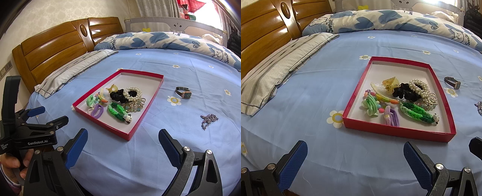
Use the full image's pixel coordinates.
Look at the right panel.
What depth would a depth sensor at the camera report for the wristwatch located at column 452, row 82?
approximately 0.304 m

How far is the red tray located at column 399, row 132 from where the picture was taken?
approximately 0.174 m

Distance, the wristwatch located at column 452, row 82 to the striped pillow located at column 276, row 70?
approximately 0.643 m

what's the real distance the red tray located at column 399, row 132 to the spot at pixel column 326, row 83
approximately 0.242 m

Compute the depth of the striped pillow located at column 276, row 70 in camera coordinates.
approximately 0.354 m

Report the depth value at the rolled blue-and-white quilt located at column 389, row 22.
approximately 0.755 m

Could you figure out which of the spot at pixel column 350, row 76 and the spot at pixel column 438, row 55 is farther away?
the spot at pixel column 438, row 55

Camera-to-spot at pixel column 326, row 83 range?
approximately 0.325 m

